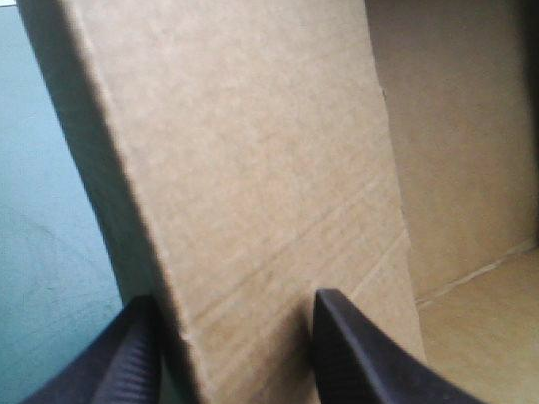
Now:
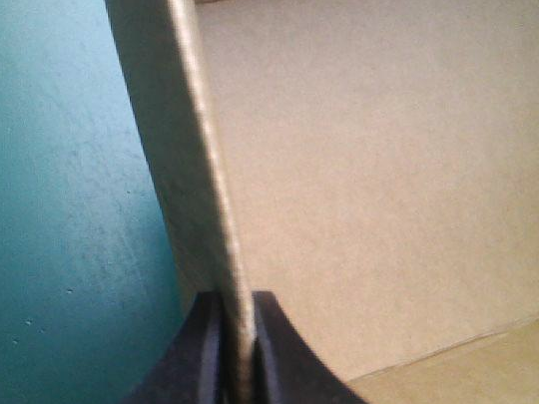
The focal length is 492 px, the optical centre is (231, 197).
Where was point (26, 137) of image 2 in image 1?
[65, 300]
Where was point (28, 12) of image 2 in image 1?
[63, 193]
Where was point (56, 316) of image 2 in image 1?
out of view
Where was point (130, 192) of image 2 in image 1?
hidden
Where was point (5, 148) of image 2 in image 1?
[47, 311]
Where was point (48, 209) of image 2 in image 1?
hidden
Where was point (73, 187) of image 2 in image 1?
hidden
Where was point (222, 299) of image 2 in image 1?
on the gripper
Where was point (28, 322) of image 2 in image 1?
out of view
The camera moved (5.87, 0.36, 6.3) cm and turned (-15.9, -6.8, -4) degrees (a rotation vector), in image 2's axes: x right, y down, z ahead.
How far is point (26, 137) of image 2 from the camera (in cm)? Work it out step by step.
In image 1: (65, 300)
Lens distortion: small
Without the rotation = (65, 300) rotated by (15.9, 6.8, 4) degrees = (128, 152)
Disparity in x = 128 - 26 = 102 px
Pixels from centre = 128 - 231 = -103 px
Depth = (focal length * move right - pixels from centre * move ahead) / disparity = (492 * 5.87 - (-103) * 6.3) / 102 = (2888.04 - (-648.9)) / 102 = 3536.94 / 102 = 34.7 cm
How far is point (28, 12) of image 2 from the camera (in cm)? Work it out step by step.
In image 1: (63, 193)
Lens distortion: small
Without the rotation = (63, 193) rotated by (15.9, 6.8, 4) degrees = (126, 45)
Disparity in x = 126 - 28 = 98 px
Pixels from centre = 126 - 231 = -105 px
Depth = (focal length * move right - pixels from centre * move ahead) / disparity = (492 * 5.87 - (-105) * 6.3) / 98 = (2888.04 - (-661.5)) / 98 = 3549.54 / 98 = 36.2 cm
